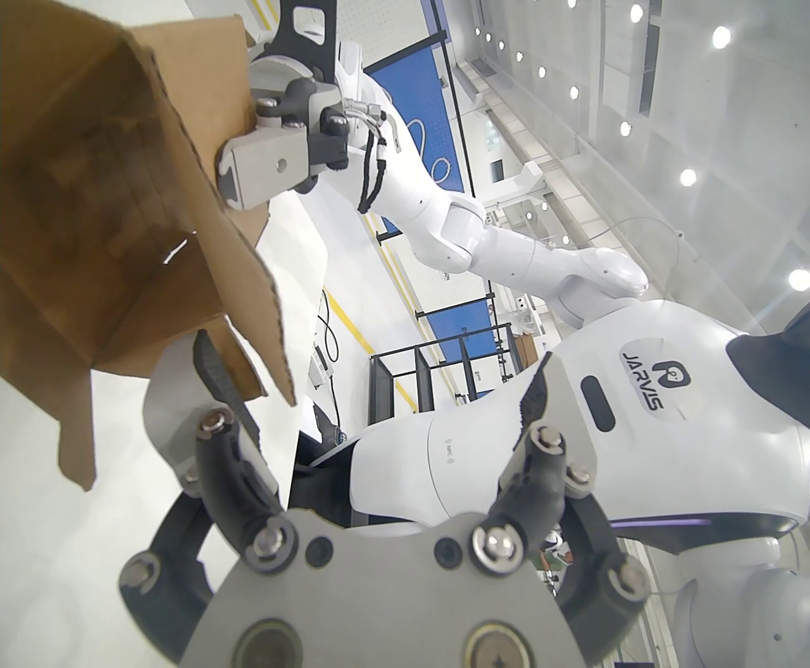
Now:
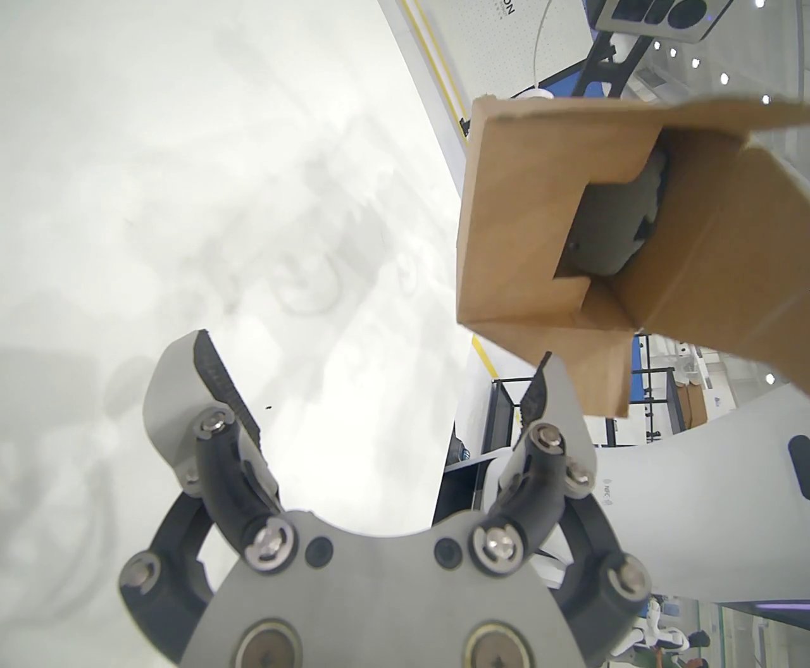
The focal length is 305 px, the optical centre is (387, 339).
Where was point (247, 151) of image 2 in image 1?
out of view
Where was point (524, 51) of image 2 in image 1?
[362, 26]
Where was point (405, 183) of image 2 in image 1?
hidden
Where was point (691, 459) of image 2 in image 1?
[510, 407]
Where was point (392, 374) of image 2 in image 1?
hidden
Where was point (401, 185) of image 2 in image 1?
hidden
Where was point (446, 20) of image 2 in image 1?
out of view
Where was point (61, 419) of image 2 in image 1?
out of view
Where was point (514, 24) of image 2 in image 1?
out of view
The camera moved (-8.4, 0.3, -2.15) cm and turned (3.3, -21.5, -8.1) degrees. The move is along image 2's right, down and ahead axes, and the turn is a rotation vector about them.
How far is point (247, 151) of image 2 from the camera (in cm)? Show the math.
In image 1: out of view, so can't triangulate
Depth by eye ≈ 24.3 cm
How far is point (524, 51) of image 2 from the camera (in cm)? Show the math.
In image 1: (362, 26)
Lens distortion: too large to triangulate
Depth by eye ≈ 211.3 cm
